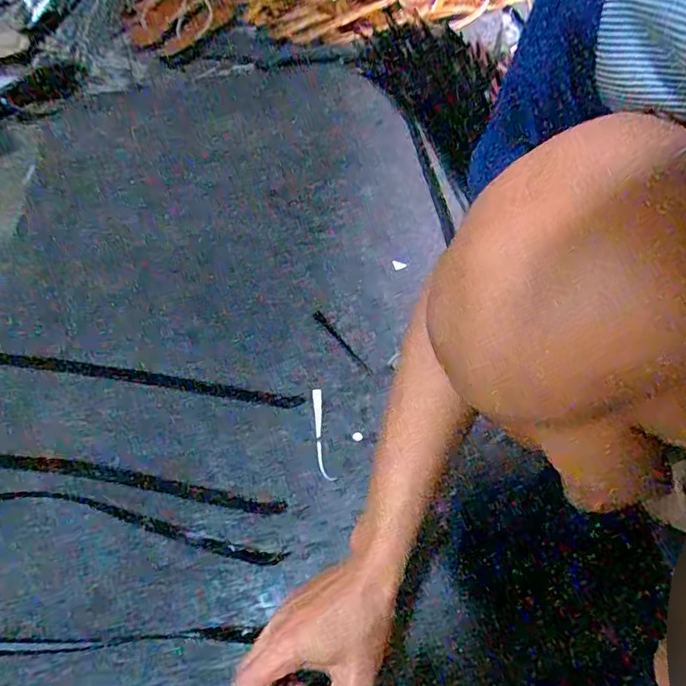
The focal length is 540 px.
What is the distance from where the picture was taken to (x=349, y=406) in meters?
0.677

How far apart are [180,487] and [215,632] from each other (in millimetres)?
153

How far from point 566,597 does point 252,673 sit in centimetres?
24.1

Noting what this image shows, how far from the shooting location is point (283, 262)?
0.707 metres

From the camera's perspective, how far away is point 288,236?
0.710m

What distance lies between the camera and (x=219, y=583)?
0.548 m

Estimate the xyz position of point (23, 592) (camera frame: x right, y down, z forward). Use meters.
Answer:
(-0.315, 0.246, 0.537)

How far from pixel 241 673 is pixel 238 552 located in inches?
6.74

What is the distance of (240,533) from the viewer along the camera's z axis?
1.899 ft

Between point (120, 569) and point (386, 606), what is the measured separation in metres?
0.304

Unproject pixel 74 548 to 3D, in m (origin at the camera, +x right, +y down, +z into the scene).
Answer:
(-0.276, 0.212, 0.559)

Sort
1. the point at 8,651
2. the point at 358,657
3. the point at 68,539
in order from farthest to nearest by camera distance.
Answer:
the point at 68,539, the point at 8,651, the point at 358,657

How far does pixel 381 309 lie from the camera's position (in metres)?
0.755

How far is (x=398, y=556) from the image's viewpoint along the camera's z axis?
15.66 inches

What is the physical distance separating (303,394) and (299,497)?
0.131m

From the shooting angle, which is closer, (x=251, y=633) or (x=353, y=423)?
(x=251, y=633)

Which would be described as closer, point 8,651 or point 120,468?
point 8,651

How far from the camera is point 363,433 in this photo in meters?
0.648

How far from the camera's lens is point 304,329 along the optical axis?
723mm

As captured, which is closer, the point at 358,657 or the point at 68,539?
the point at 358,657

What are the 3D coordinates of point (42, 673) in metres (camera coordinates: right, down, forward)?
(-0.273, 0.300, 0.494)

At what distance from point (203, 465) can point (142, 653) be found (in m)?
0.189

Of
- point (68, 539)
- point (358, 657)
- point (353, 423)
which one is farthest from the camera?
point (353, 423)
